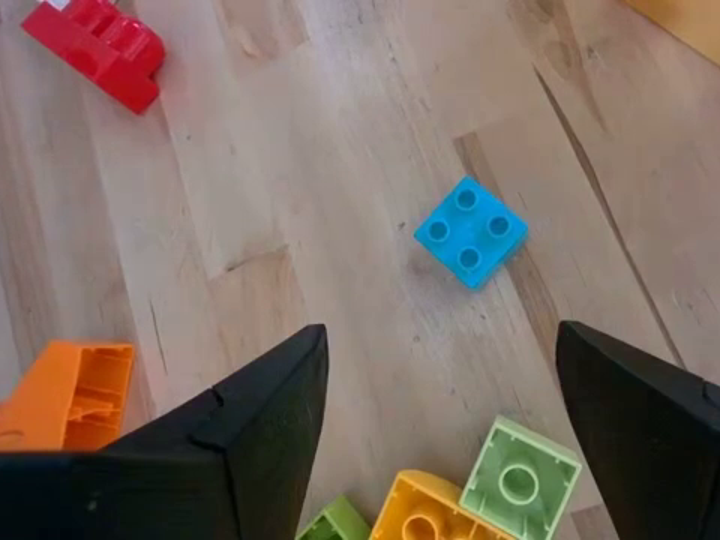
measured depth of the light green block seen at (521, 473) = 0.16 metres
sensor-to-orange block seen at (65, 396) distance = 0.22 metres
closest between pixel (683, 279) and pixel (318, 416) = Pixel (318, 416)
estimated 3D distance, the orange block seen at (65, 396) to the blue block seen at (468, 230) = 0.19 metres
